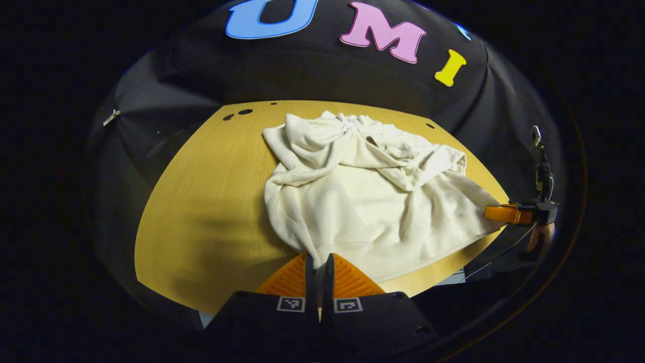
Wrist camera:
- camera range to the cream sweatshirt at 363,201: 25 centimetres
- the spot at pixel 420,86 range from camera: 51 centimetres
- farthest of the spot at pixel 378,289 and the wooden table at 201,201: The wooden table at 201,201
- the spot at pixel 330,167 depth: 26 centimetres
